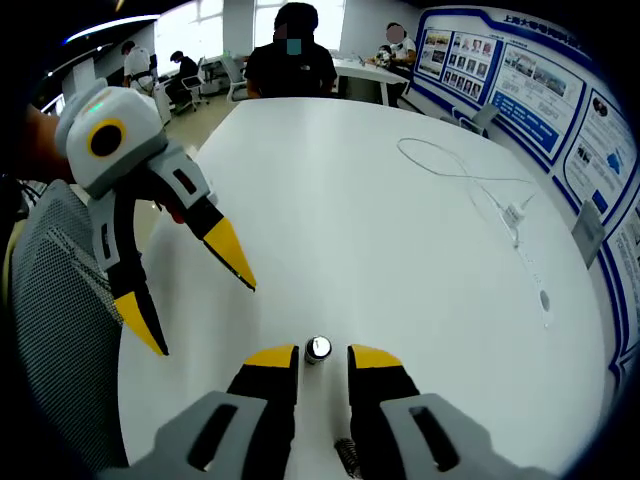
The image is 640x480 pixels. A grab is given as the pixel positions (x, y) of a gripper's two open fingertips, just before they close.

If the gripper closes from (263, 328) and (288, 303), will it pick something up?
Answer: No

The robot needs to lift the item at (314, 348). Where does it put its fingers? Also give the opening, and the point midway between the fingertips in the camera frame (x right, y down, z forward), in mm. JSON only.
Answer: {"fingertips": [[290, 353], [341, 351]], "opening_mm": 36, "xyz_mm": [-5, 74, 134]}

